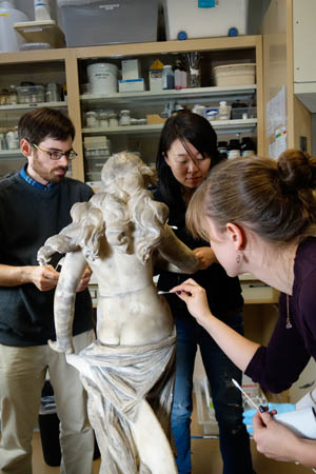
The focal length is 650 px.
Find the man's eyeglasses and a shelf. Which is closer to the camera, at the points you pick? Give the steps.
Man's eyeglasses: at (57, 154), depth ≈ 251.1 cm
Shelf: at (171, 95), depth ≈ 368.5 cm
Compare the depths: 251.1 < 368.5
Answer: man's eyeglasses
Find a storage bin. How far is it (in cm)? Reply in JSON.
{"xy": [235, 74], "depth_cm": 356.7}
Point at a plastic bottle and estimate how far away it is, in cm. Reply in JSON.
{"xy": [178, 75], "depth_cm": 364.8}
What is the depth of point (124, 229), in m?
2.026
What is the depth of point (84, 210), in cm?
206.4
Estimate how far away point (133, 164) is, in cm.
207.8
